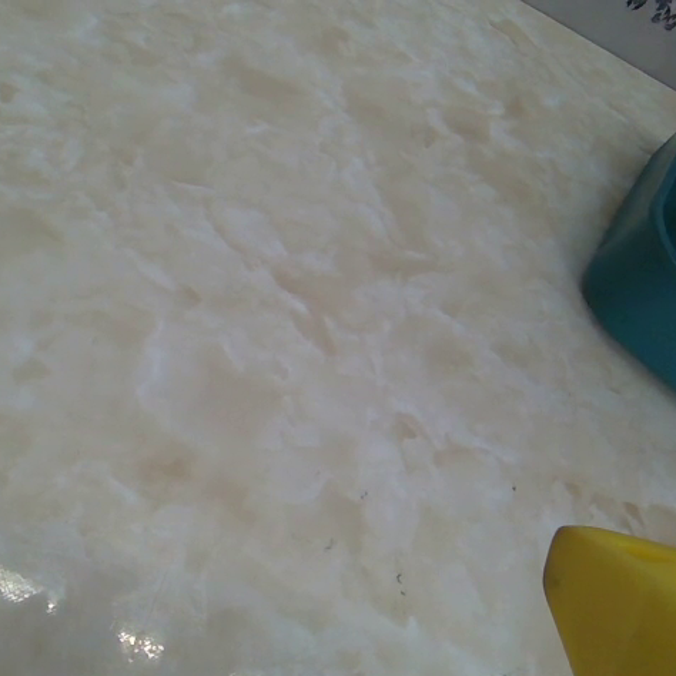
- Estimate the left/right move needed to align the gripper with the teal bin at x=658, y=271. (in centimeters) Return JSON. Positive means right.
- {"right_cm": 20.4}
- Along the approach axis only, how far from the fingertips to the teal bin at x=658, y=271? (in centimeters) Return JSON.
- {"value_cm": 21.0}
